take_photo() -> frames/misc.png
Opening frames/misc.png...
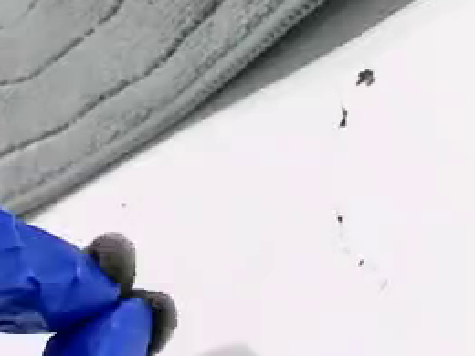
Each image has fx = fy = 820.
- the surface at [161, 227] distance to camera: 18 centimetres
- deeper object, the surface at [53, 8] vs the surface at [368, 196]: The surface at [53, 8]
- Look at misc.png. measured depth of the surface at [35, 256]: 11 centimetres
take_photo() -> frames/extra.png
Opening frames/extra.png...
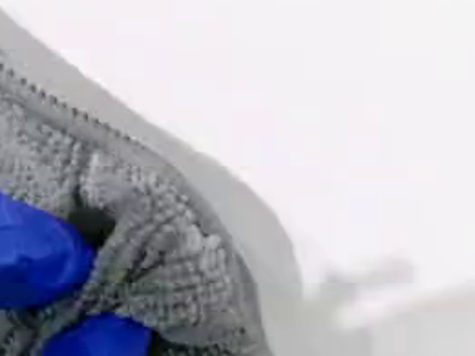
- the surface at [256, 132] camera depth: 15 centimetres
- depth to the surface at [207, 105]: 15 centimetres
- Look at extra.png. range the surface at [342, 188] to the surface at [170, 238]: 3 centimetres
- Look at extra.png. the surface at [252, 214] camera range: 15 centimetres
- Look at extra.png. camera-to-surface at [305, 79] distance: 14 centimetres
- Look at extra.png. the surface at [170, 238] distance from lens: 14 centimetres
